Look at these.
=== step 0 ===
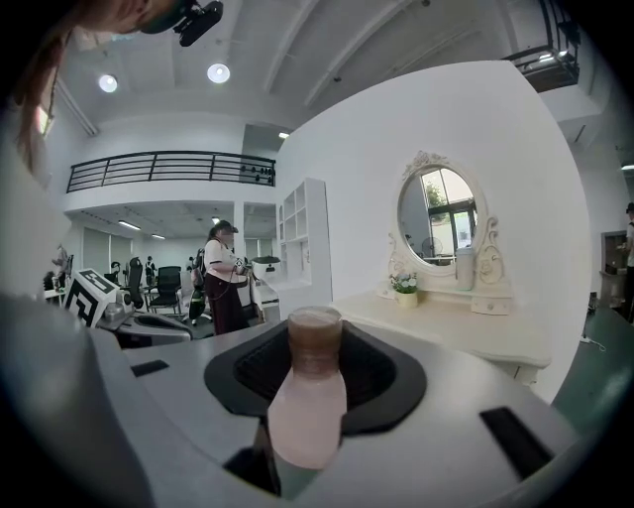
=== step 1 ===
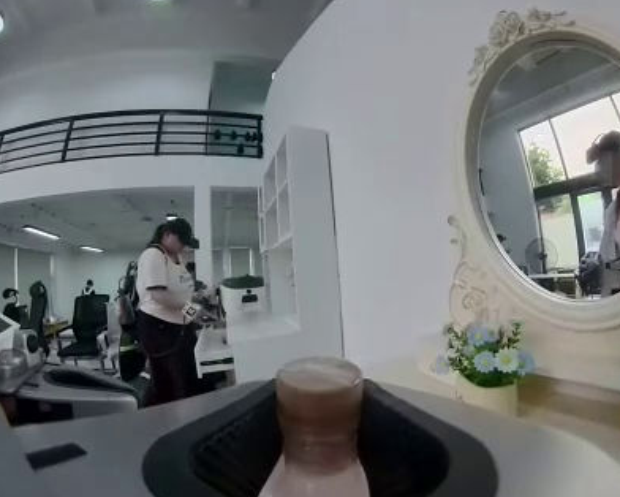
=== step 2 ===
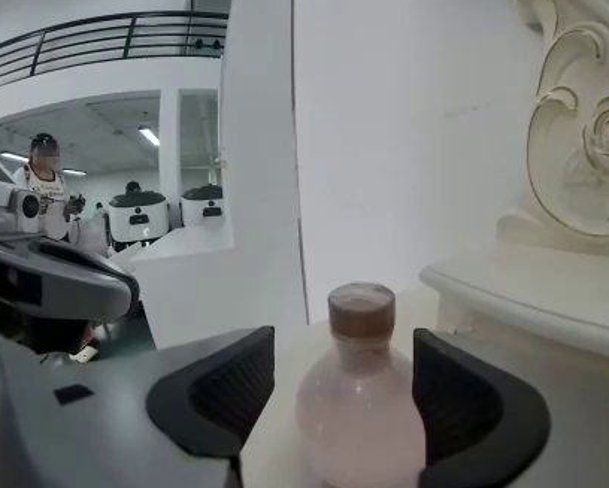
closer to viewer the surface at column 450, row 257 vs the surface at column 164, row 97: The surface at column 450, row 257
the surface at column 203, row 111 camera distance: 3.07 meters
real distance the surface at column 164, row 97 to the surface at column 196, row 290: 2.77 meters
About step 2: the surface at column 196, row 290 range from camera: 0.76 meters
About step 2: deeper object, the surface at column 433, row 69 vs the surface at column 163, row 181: The surface at column 163, row 181
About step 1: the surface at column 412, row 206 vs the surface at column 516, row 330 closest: The surface at column 516, row 330
